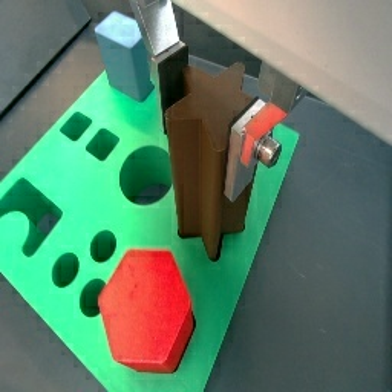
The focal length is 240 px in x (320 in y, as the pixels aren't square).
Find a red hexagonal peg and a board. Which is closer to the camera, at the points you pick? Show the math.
Red hexagonal peg: at (146, 308), depth ≈ 12.8 cm
Board: at (46, 199), depth ≈ 23.0 cm
Comparison: 12.8 < 23.0
Closer to the camera: red hexagonal peg
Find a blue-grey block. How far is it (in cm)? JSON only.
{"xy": [127, 55], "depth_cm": 23.5}
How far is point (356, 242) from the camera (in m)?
0.248
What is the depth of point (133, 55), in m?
0.234
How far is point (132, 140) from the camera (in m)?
0.245
